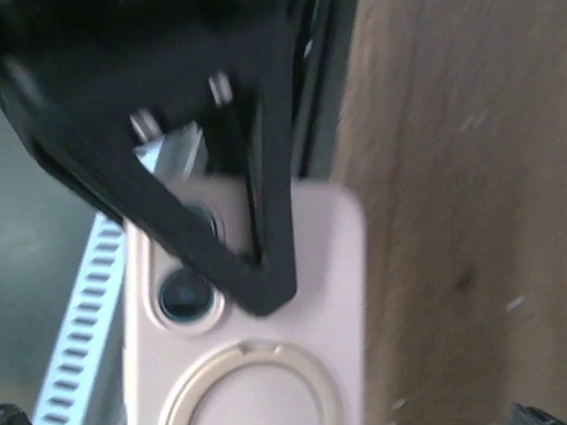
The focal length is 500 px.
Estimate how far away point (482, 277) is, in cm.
28.4
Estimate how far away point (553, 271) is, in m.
0.274
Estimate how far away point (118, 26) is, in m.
0.107
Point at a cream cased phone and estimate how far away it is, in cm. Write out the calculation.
Position in the image: (245, 403)
Edges: (124, 372), (363, 372)
Size in the image = 363 − 124 = 239 px
True size ≈ 7.3 cm
Distance from the camera = focal length × true size ÷ size in the image = 500 × 7.3 ÷ 239 = 15.3 cm
